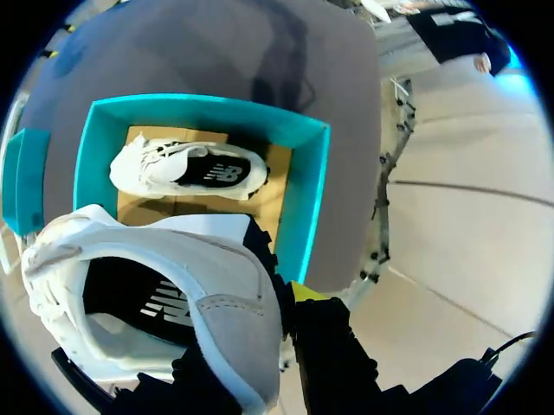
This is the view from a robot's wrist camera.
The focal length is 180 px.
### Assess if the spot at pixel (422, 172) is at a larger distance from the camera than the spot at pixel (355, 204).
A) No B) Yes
B

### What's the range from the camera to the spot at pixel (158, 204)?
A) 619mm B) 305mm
B

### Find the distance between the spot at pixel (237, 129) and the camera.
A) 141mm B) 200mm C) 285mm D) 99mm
C

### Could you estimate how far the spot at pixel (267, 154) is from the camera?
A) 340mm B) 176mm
A

